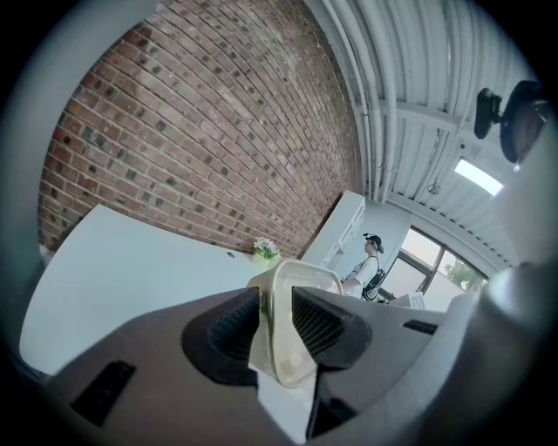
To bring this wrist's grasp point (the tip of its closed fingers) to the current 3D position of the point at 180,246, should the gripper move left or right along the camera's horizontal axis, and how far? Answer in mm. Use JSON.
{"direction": "left", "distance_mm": 439}

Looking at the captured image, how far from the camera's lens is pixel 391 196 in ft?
6.972

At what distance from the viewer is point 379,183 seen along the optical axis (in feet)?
5.938

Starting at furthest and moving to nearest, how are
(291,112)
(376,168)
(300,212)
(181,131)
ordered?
(376,168) > (300,212) > (291,112) > (181,131)

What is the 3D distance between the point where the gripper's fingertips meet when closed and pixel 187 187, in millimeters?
634

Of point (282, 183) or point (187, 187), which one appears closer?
point (187, 187)

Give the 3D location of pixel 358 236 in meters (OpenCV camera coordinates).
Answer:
(1.634, 0.268, 2.343)

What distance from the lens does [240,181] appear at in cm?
69.4

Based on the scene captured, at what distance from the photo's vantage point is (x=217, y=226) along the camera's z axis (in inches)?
28.73

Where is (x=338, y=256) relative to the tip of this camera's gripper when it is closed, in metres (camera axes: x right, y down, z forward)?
(0.980, 0.479, 1.819)

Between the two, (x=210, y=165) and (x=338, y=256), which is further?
(x=338, y=256)

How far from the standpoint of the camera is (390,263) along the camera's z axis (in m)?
1.897

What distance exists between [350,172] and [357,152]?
31.8 cm

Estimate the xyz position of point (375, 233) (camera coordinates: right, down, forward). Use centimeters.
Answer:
(192.2, 21.1, 218.9)

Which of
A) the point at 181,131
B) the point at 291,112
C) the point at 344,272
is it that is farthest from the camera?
the point at 344,272

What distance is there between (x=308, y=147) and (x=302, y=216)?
24.38 inches

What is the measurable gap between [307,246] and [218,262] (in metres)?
1.250

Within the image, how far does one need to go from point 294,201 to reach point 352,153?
1109 millimetres

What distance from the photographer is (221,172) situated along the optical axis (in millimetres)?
606

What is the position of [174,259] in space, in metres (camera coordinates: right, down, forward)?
(-0.392, 0.140, 0.423)

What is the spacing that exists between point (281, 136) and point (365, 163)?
1.685 meters

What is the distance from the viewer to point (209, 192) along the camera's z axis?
2.010 ft

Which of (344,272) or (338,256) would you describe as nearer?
(338,256)

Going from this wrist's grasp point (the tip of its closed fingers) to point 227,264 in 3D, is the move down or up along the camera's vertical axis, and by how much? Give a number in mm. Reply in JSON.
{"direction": "down", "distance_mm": 167}

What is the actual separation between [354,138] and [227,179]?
155.1 centimetres

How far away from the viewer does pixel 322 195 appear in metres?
1.325

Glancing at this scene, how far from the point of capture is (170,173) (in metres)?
0.455
